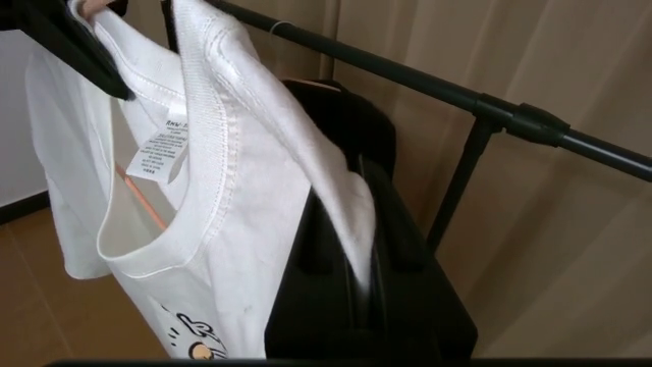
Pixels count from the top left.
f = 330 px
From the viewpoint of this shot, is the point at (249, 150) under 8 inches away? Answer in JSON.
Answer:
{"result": true}
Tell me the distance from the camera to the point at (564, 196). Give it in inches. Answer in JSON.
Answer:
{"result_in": 22.3}
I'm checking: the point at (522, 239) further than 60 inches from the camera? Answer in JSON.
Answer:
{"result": false}
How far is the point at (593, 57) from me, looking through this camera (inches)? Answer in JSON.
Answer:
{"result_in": 17.8}
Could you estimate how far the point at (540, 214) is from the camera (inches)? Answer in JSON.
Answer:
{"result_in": 24.0}
